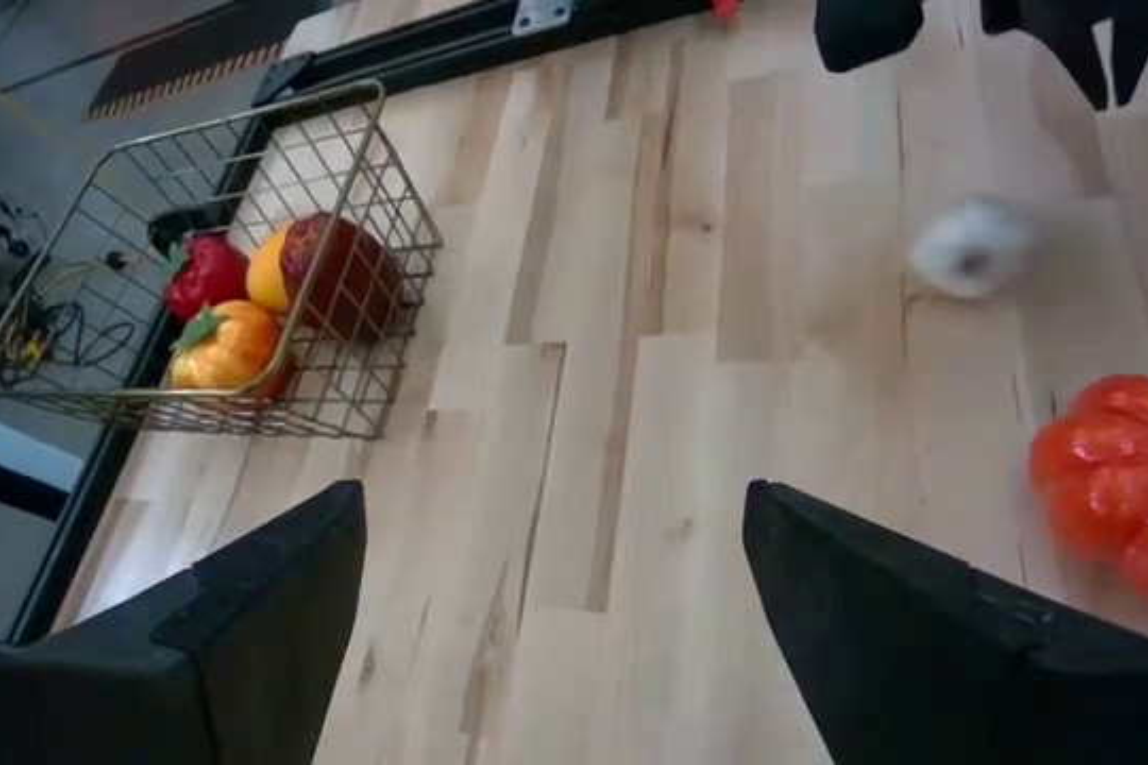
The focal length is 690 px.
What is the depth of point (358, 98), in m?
0.639
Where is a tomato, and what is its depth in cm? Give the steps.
Position in the image: (1100, 449)
Endpoints: (1099, 381), (1099, 559)
Size in pixels = 559 - 381 = 178 px
Physical size ≈ 6.4 cm
Depth = focal length × physical size / size in pixels = 690 × 6.4 / 178 = 24.8 cm
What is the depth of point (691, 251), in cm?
40.7
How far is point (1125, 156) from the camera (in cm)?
32.7
